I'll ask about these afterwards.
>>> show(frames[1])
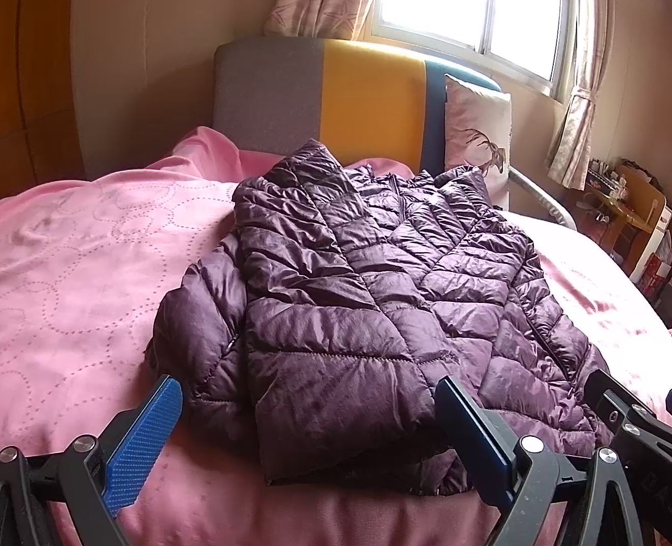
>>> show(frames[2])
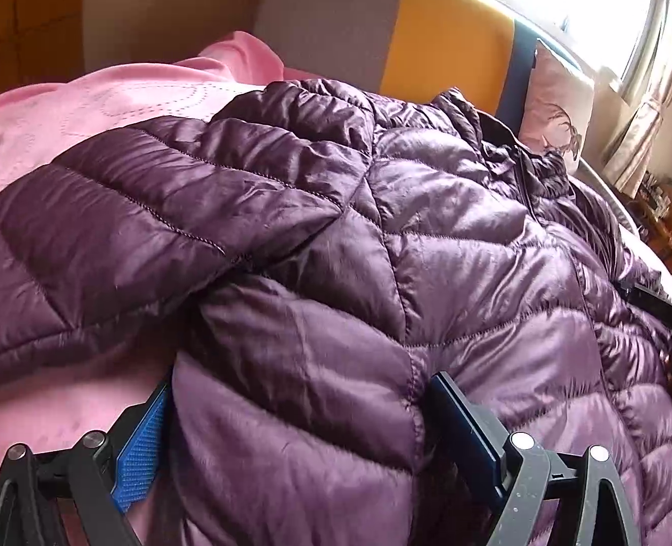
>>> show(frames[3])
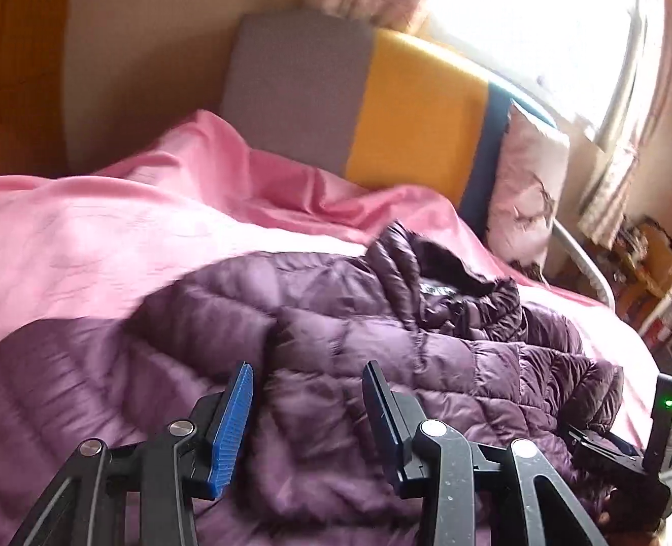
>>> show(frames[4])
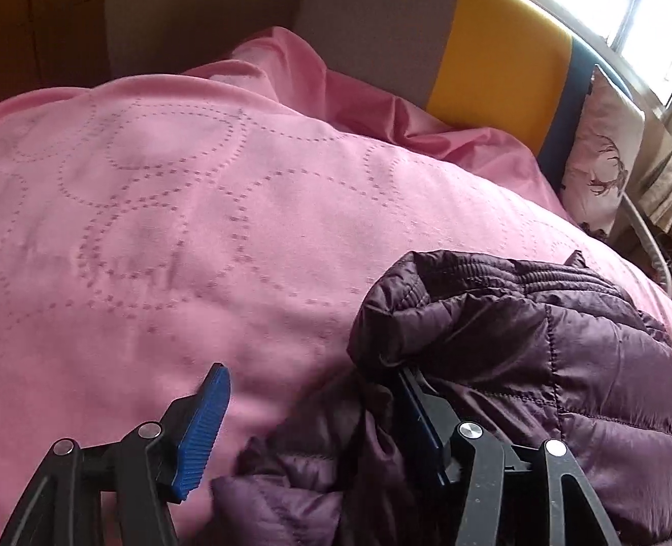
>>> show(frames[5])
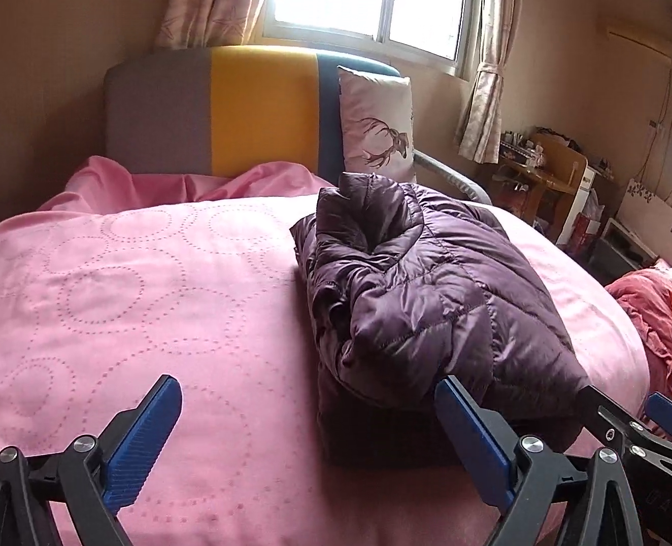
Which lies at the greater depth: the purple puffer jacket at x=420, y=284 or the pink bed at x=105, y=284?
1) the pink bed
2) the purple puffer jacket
1)
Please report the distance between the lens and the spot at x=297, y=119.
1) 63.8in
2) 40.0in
2)
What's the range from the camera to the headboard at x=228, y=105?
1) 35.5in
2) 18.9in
1)
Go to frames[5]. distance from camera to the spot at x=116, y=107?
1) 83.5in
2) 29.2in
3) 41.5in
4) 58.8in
2)
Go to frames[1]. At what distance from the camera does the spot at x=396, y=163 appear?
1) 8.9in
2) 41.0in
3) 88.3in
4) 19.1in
2)
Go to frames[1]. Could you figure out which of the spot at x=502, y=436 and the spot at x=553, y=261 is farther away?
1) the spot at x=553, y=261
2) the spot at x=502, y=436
1)
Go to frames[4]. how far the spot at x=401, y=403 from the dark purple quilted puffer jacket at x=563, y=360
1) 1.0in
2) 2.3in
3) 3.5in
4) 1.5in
3)
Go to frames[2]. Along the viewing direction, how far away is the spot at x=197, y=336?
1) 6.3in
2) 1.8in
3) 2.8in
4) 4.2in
4)
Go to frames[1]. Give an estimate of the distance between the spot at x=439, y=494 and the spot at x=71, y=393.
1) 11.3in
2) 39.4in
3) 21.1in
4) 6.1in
1)
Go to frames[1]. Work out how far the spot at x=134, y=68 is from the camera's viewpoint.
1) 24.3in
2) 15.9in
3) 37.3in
3)
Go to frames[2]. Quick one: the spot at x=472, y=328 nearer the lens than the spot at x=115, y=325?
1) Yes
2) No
2)
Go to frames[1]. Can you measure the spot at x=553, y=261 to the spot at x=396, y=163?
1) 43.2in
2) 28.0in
2)
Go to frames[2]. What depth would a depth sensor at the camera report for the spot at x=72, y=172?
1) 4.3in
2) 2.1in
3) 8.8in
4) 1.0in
1)
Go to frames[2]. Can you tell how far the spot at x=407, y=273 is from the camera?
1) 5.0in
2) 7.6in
1)
